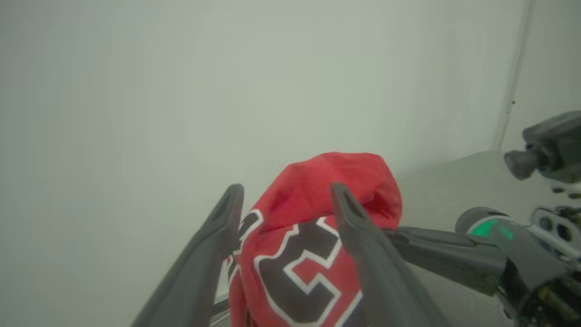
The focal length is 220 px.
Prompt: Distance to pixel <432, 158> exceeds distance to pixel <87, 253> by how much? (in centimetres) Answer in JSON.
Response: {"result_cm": 67.4}

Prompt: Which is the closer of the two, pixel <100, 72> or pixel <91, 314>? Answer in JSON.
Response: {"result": "pixel <100, 72>"}

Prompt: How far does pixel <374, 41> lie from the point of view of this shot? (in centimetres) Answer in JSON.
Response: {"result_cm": 67.0}

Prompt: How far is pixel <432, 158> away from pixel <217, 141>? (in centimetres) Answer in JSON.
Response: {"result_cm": 108.8}

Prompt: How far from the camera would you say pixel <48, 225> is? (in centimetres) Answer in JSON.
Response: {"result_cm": 40.8}

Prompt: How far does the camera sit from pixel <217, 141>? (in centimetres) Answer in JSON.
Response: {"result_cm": 53.4}

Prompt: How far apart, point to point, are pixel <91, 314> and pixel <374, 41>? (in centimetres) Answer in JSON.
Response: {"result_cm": 106.8}

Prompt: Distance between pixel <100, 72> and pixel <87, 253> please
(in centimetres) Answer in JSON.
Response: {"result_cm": 38.0}

